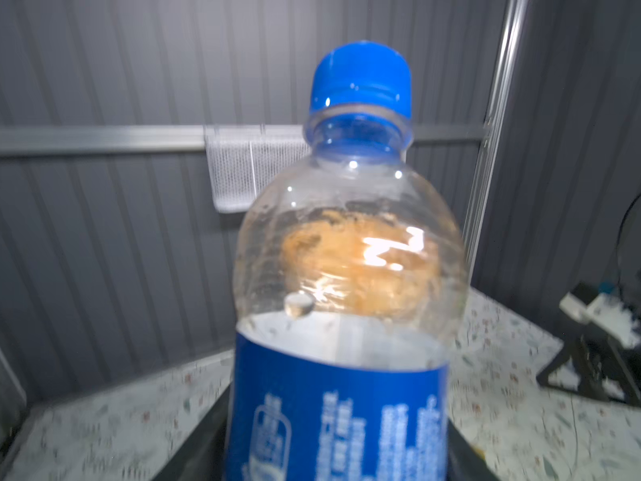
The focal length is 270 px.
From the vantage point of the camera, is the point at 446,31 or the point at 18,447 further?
the point at 446,31

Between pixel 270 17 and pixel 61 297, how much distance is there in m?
0.622

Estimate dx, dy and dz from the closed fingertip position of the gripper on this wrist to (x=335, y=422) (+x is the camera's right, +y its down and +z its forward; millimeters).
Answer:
(2, -21, -47)

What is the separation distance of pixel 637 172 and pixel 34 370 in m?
1.252

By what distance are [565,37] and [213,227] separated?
88.2cm

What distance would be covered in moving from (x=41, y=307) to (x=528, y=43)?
120.2 cm

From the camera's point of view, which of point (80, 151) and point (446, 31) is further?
point (446, 31)

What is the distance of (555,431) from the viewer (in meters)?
0.468

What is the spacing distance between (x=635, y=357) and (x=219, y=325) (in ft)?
2.336

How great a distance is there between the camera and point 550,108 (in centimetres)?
65.0

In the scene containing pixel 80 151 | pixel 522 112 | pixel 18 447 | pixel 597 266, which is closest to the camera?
pixel 80 151

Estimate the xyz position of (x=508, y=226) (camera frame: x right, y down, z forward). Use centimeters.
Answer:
(55.5, -3.8, 79.3)

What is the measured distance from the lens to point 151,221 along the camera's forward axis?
529mm

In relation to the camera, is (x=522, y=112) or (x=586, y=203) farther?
(x=522, y=112)

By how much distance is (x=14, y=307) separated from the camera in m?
0.489

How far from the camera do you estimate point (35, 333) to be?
516 mm

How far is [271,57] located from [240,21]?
0.069 meters

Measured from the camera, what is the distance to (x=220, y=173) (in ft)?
1.421

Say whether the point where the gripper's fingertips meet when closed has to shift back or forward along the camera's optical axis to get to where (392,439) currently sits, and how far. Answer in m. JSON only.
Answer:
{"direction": "back", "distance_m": 0.046}

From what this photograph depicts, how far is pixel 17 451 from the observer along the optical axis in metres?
0.462

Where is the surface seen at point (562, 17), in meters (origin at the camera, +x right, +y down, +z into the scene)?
(0.546, -0.470, 0.603)

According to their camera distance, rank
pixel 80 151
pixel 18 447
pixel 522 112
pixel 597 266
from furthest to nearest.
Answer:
pixel 522 112, pixel 597 266, pixel 18 447, pixel 80 151

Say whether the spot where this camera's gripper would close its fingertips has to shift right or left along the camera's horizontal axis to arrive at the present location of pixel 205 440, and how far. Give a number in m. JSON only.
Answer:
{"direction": "left", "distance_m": 0.029}

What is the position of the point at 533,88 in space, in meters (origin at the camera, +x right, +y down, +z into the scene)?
(0.540, -0.359, 0.678)

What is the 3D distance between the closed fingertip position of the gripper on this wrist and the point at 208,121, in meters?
0.535

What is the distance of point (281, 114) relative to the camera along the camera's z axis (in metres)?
0.558

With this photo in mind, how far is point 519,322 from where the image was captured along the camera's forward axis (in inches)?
28.38
